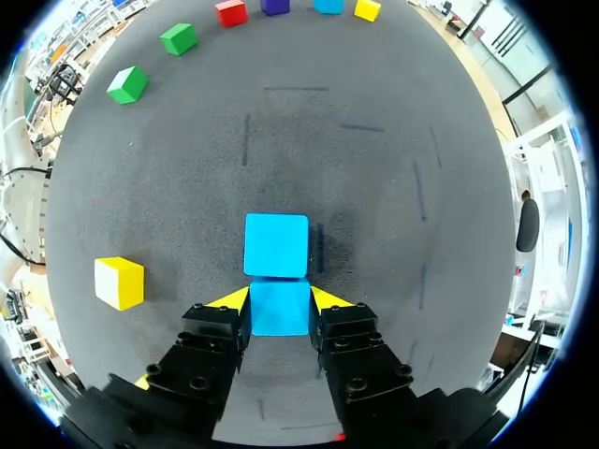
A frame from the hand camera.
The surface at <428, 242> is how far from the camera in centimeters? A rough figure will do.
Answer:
Around 12 centimeters.
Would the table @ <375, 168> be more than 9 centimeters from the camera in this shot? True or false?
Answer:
True.
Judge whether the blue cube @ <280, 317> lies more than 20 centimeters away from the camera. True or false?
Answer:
False.
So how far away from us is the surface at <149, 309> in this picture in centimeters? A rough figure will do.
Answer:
It's about 11 centimeters away.
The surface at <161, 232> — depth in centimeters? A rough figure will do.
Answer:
Depth: 12 centimeters.
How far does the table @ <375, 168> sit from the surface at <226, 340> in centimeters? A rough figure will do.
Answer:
approx 13 centimeters
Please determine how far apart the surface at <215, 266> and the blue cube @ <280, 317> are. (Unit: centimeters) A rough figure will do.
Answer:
Somewhere around 6 centimeters.
